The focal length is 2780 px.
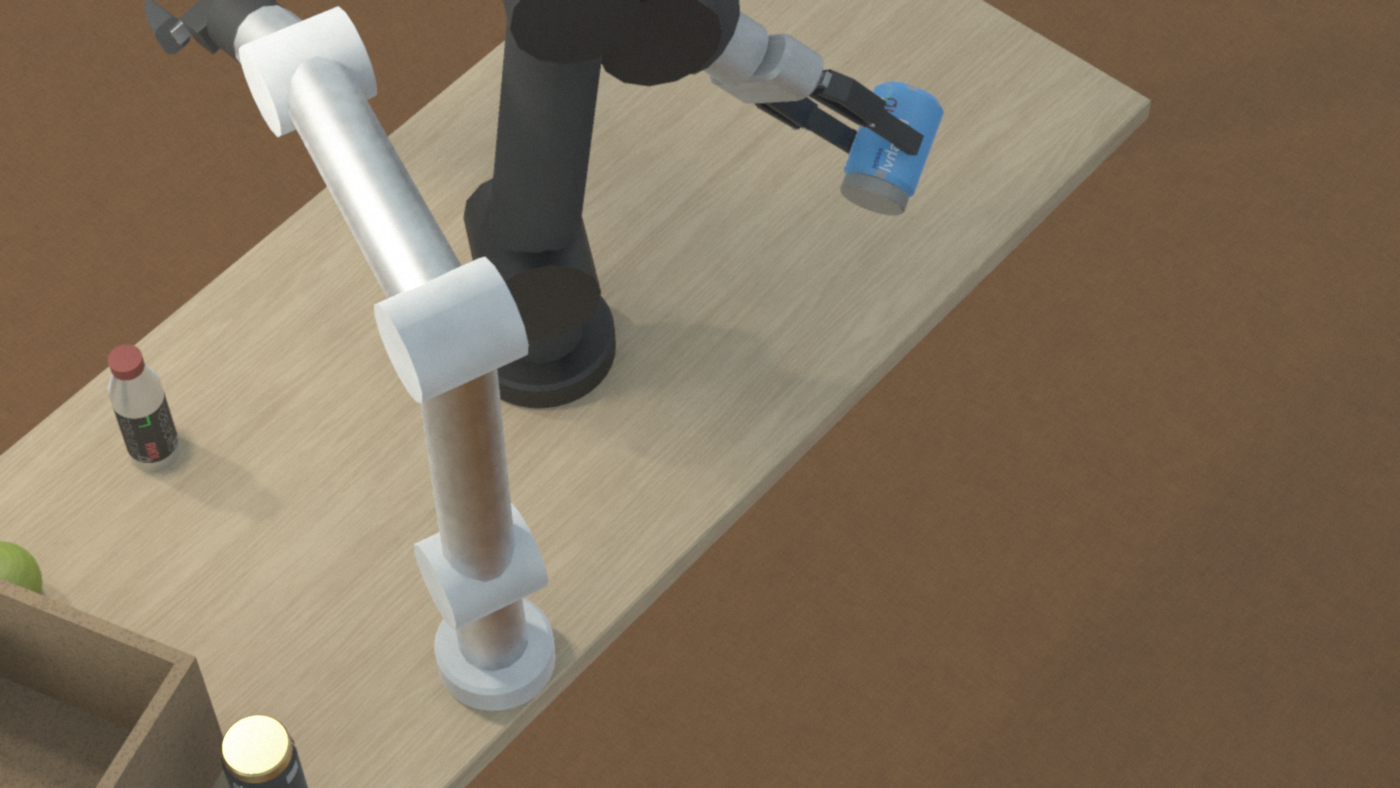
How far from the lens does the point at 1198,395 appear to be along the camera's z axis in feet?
12.035

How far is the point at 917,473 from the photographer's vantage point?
3607 millimetres

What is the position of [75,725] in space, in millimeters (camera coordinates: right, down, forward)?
(-534, 283, 2377)

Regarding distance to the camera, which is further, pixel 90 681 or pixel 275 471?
pixel 275 471

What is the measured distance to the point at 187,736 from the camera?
7.408 feet

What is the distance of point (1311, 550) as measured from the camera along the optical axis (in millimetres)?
3525

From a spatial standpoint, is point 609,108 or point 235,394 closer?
point 235,394

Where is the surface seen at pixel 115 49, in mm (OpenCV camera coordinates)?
(-856, -505, 4075)

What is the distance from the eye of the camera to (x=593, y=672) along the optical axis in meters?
3.447

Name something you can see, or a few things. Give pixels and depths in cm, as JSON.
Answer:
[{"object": "bottle", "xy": [142, 411], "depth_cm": 245.6}]

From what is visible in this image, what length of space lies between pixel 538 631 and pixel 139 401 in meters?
0.411

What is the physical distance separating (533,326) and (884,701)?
1.103 metres

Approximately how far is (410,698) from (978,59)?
2.944 ft

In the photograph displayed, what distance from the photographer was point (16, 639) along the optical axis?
2.324 metres

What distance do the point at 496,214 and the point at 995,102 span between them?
0.604 metres

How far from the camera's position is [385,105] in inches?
157.42

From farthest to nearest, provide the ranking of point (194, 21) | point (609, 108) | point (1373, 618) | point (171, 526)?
point (1373, 618), point (609, 108), point (171, 526), point (194, 21)

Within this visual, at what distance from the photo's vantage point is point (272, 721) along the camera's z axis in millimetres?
2227
